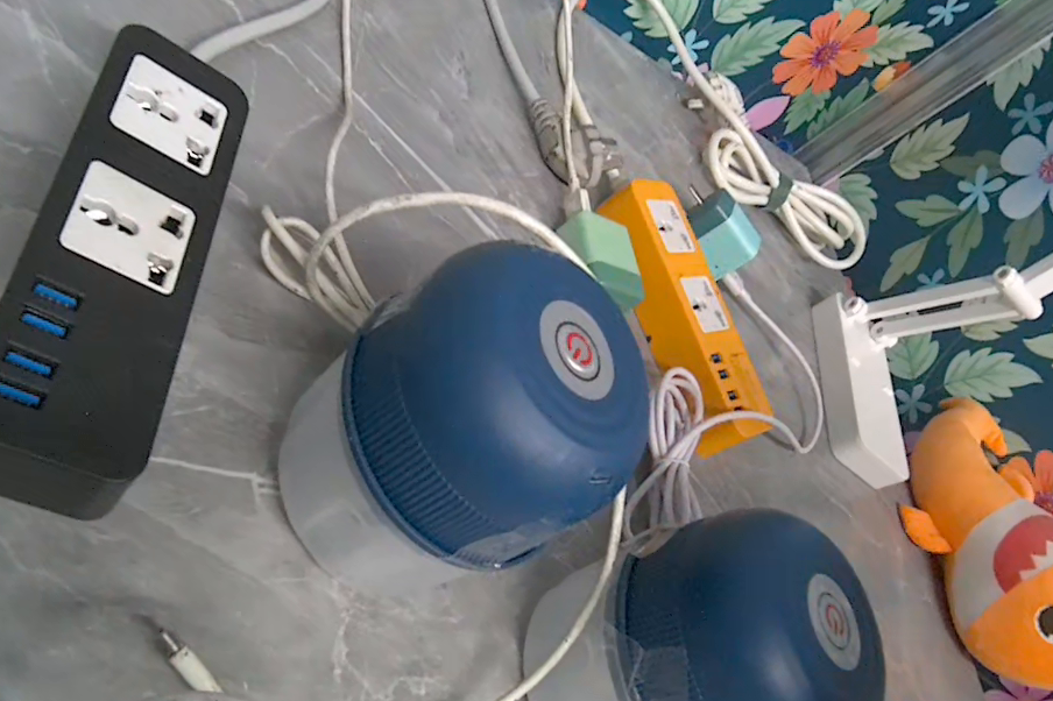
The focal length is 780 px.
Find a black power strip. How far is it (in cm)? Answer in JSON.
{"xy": [54, 423], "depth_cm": 20.8}
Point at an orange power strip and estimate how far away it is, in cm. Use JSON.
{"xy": [683, 317], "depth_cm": 44.8}
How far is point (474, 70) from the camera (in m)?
0.46
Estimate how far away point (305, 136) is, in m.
0.35
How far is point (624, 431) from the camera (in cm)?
22.6
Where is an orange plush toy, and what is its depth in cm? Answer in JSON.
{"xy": [1040, 613], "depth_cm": 53.5}
